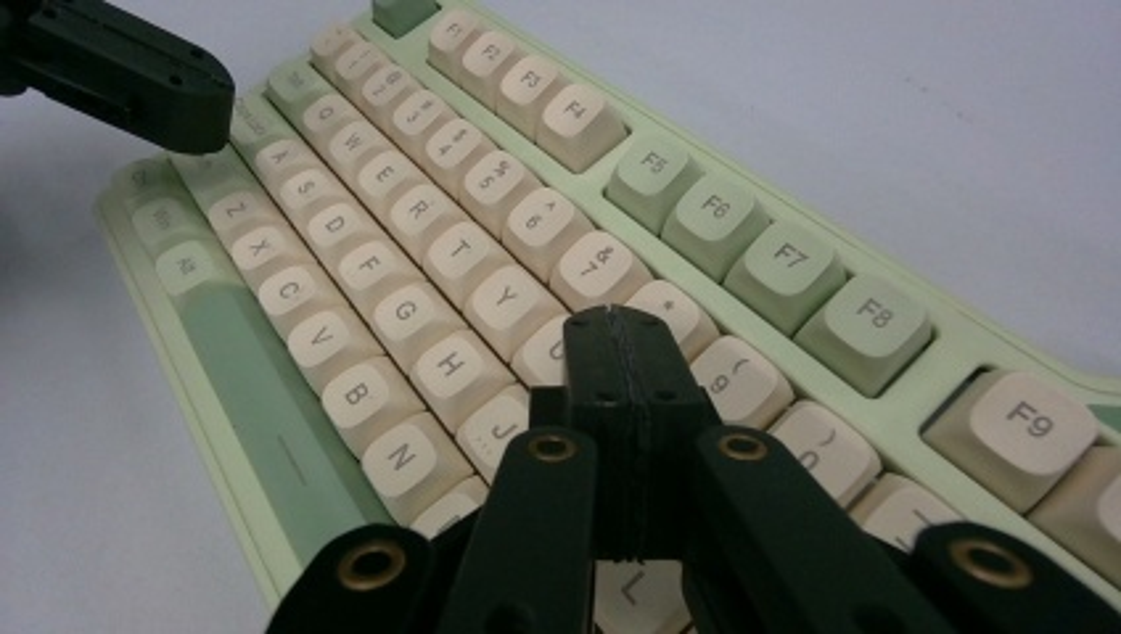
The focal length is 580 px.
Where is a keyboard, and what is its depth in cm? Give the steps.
Position in the image: (445, 196)
Edge pixels: (135, 299), (960, 304)
Span in pixels = sqrt((960 - 135)^2 + (304 - 299)^2) = 825 px
Actual span: about 20.3 cm
Depth = focal length * actual span / span in pixels = 580 * 20.3 / 825 = 14.3 cm
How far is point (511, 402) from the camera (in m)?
0.12
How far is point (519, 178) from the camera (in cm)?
14.0
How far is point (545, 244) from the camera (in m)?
0.13
